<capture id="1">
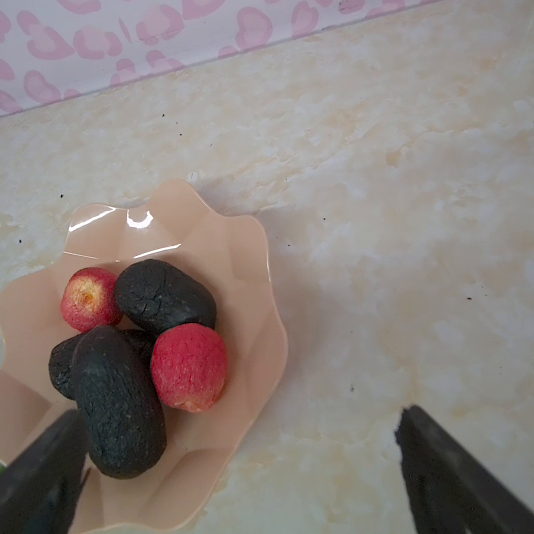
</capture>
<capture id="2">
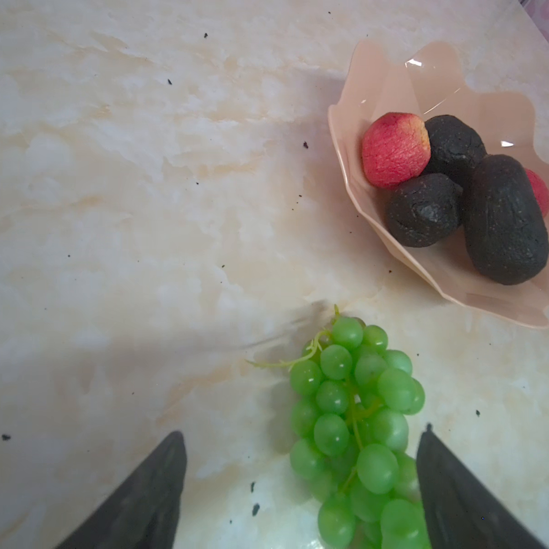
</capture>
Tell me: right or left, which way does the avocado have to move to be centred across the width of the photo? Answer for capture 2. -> left
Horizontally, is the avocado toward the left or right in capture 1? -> left
